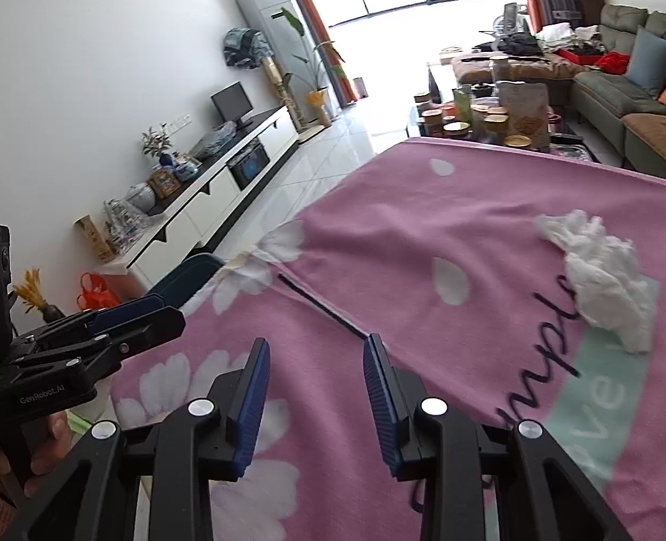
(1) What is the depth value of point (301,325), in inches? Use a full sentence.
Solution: The range from the camera to point (301,325) is 8.8 in.
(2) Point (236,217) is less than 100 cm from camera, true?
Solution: Nope.
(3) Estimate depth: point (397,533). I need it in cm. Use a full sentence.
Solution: The camera is separated from point (397,533) by 11.1 cm.
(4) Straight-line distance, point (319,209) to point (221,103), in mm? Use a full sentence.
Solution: Measured in 3D, the distance from point (319,209) to point (221,103) is 2493 mm.
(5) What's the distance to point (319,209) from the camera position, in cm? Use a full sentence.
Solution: Point (319,209) is at a depth of 32.4 cm.
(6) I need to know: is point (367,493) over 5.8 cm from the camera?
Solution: Yep.
